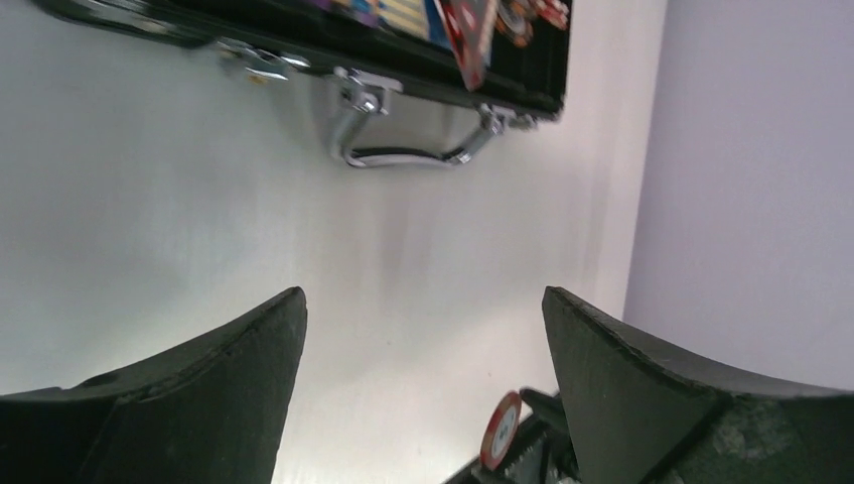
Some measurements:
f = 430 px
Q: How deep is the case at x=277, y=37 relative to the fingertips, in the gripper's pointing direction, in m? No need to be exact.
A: 0.04
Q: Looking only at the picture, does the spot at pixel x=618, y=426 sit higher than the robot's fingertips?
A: no
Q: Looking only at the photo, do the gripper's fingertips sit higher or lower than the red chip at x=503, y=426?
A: higher
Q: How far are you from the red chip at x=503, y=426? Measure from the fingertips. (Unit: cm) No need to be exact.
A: 10
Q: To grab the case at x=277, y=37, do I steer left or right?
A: left
